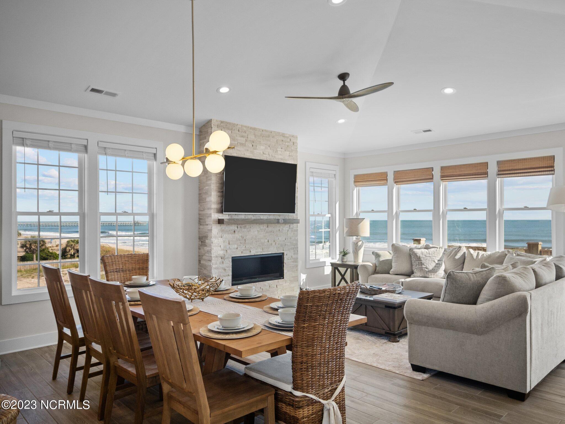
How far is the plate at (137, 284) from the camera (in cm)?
421.9
